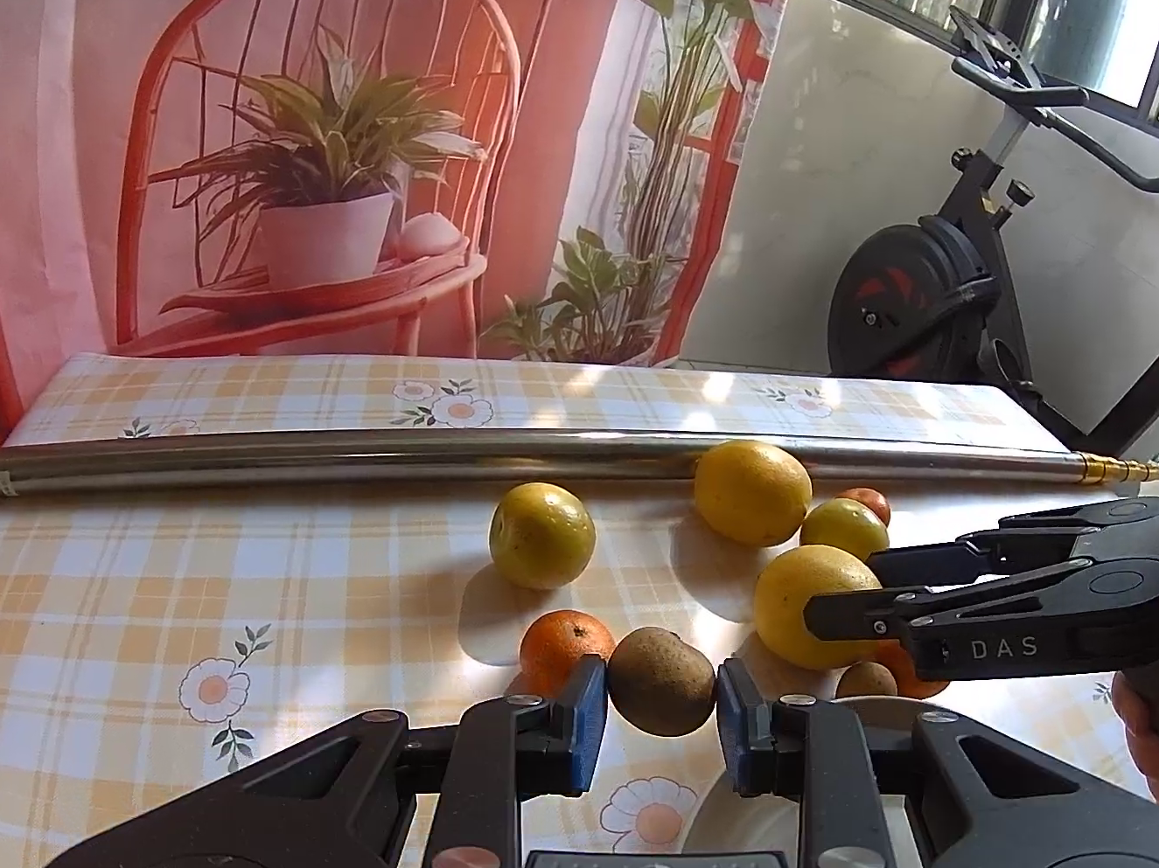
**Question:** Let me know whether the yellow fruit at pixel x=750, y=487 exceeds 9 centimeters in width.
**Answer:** No

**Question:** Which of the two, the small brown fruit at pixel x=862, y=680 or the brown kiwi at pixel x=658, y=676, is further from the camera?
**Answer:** The small brown fruit

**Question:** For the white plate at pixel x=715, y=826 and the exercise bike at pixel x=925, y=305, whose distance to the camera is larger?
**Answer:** The exercise bike

